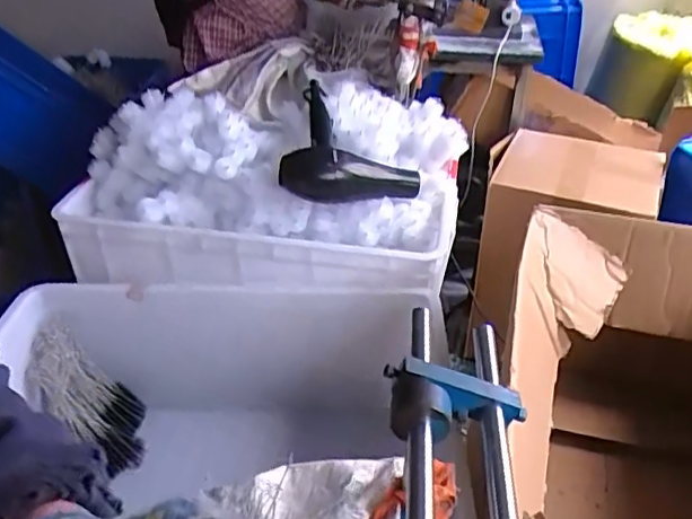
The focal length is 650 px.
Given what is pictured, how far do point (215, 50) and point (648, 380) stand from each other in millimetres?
1075

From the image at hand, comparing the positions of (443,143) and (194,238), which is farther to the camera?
(443,143)

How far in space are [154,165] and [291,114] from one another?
0.250 meters

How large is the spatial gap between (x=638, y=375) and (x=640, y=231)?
23.6 centimetres

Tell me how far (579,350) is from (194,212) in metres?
0.643

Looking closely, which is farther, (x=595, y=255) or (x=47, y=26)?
(x=47, y=26)

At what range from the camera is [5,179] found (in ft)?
5.711

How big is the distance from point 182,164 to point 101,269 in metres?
0.209

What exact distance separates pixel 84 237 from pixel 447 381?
75.9cm

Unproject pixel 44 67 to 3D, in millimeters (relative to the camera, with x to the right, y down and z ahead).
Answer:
(-818, -522, 1769)

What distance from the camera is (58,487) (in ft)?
0.873

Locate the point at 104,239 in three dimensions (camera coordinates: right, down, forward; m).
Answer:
(-0.370, -0.030, 0.999)

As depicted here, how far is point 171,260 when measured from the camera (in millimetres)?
1005

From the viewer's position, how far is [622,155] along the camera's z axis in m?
1.341

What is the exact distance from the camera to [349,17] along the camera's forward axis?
1.348m

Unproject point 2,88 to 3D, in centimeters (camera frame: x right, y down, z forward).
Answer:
(-86.9, -43.3, 165.1)

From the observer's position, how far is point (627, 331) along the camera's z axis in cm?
90.7

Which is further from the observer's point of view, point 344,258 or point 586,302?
point 344,258

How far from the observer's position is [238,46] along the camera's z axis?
1.420 meters

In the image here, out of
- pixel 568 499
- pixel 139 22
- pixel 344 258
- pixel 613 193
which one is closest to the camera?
pixel 568 499

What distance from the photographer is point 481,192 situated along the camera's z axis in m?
1.656

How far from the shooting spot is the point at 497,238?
1.346 metres

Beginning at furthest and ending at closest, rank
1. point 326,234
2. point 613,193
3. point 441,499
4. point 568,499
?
point 613,193
point 326,234
point 568,499
point 441,499
